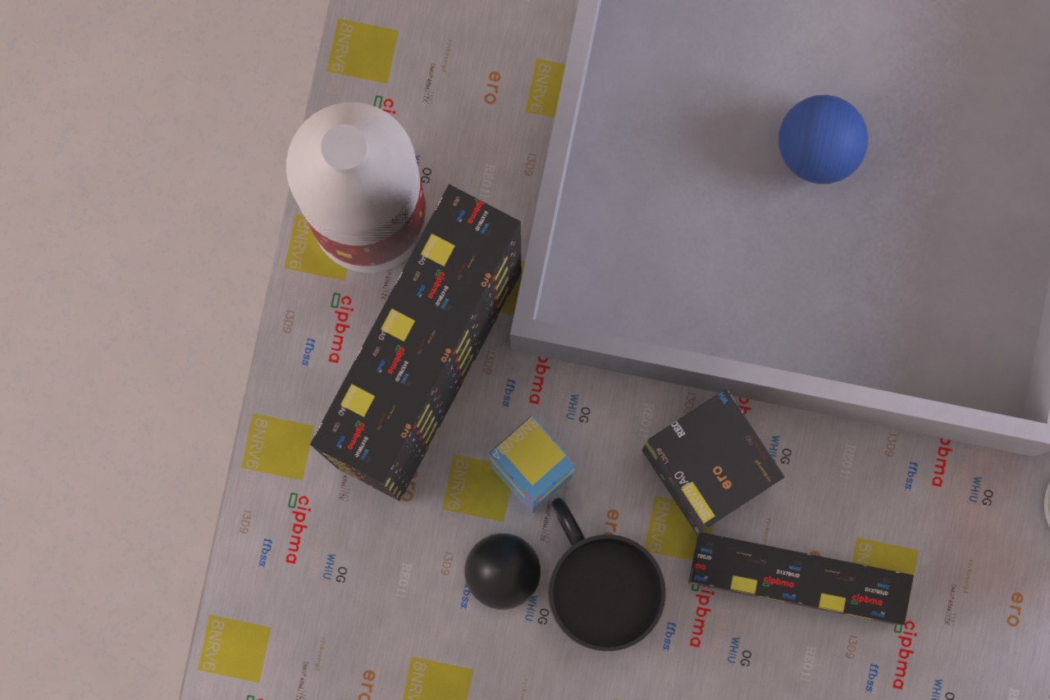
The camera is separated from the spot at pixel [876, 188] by 223cm.
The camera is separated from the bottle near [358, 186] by 195cm.
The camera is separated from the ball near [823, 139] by 216cm.
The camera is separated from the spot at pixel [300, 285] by 222cm.
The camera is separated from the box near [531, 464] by 202cm.
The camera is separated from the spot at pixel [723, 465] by 208cm.
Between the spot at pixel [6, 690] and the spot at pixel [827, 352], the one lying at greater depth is the spot at pixel [6, 690].
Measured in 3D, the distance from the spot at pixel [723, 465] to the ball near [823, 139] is 26cm.
